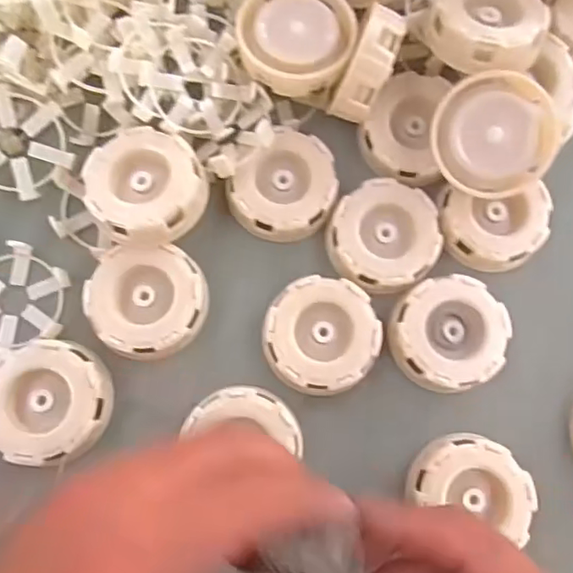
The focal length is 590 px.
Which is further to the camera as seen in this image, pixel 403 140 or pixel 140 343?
pixel 403 140

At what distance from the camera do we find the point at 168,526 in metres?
0.192

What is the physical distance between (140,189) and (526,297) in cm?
23.1

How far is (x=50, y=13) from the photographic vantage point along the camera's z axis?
288 mm

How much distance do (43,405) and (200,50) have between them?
0.678 ft

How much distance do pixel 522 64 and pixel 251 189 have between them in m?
0.156

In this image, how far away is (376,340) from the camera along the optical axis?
31.4 centimetres

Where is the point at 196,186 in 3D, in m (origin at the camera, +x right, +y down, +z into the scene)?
(-0.046, -0.052, 0.308)

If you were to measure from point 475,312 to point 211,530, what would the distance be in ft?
0.609

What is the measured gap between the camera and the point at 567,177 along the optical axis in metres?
0.361

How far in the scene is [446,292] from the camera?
31.8 cm

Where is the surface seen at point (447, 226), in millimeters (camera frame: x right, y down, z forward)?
(90, -34, 329)

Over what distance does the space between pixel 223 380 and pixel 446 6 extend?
227 millimetres

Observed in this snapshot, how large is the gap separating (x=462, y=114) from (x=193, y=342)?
18.8 centimetres

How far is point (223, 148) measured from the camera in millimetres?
330

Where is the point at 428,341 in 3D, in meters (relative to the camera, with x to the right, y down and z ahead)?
(0.077, 0.030, 0.319)

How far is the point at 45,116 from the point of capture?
0.319 m

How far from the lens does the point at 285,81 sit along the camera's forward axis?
0.314 metres

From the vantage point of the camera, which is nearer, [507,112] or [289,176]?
[507,112]

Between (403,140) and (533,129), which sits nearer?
(533,129)

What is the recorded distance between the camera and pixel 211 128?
0.327 m
